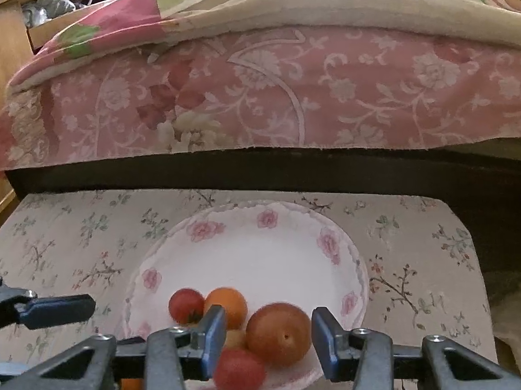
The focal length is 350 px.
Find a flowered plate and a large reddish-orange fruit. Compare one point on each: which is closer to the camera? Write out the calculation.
Flowered plate: at (265, 238), depth ≈ 30.3 cm
Large reddish-orange fruit: at (278, 334), depth ≈ 20.2 cm
Comparison: 20.2 < 30.3
Closer: large reddish-orange fruit
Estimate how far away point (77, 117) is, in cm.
36.4
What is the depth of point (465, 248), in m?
0.274
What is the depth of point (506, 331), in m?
0.410
